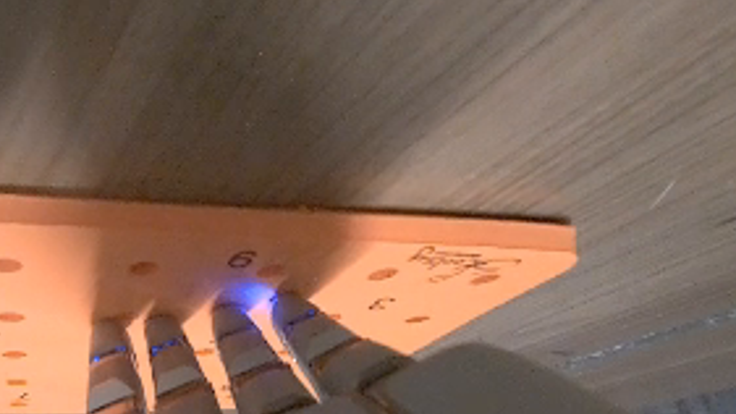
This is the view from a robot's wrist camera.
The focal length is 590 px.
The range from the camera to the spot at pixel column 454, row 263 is 205mm.
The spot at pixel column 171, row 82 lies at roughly 116mm from the camera.
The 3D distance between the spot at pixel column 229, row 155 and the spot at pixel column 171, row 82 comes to 28mm.
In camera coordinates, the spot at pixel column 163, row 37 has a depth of 106mm.
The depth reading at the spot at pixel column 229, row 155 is 141mm.
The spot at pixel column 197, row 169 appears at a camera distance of 142mm.
